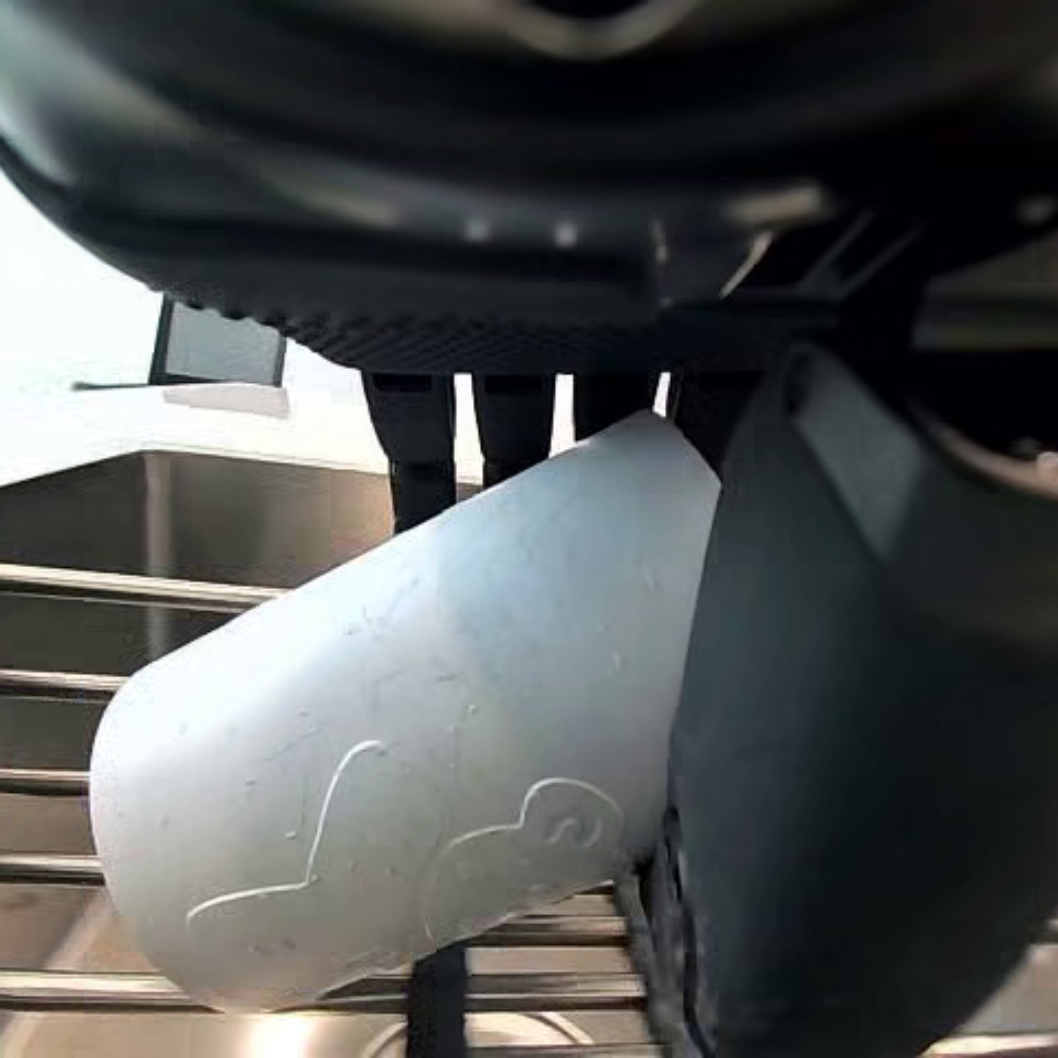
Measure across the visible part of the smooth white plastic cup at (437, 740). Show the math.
Physical size ≈ 5.9 cm
Endpoints: (347, 563), (523, 908)
Apparent size = sqrt((523 - 347)^2 + (908 - 563)^2) = 387 px
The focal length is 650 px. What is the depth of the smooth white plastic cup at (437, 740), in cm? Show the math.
Distance from the camera = focal length * physical size / apparent size = 650 * 5.9 / 387 = 9.9 cm
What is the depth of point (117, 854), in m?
0.098
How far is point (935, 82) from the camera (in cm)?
3.8
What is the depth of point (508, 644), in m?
0.086
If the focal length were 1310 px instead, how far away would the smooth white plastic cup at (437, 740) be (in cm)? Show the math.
Distance from the camera = focal length * physical size / apparent size = 1310 * 5.9 / 387 = 20.0 cm
